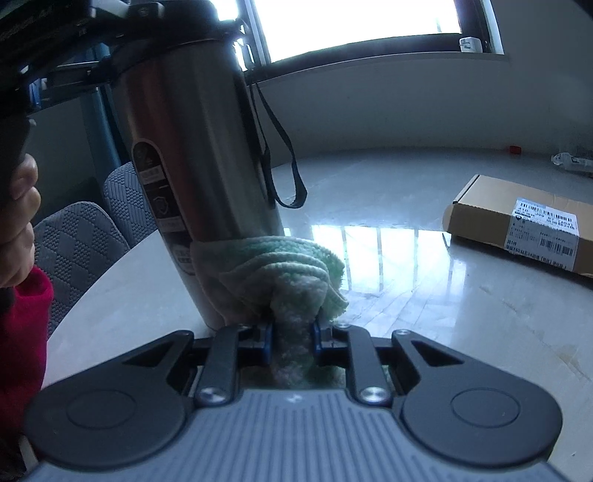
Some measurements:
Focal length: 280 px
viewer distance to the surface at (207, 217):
5 in.
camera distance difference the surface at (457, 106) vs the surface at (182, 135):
16 in.
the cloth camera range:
4 in.
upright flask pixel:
(192, 148)
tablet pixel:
Not visible.
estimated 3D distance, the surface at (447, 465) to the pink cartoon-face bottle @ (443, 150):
Not visible.
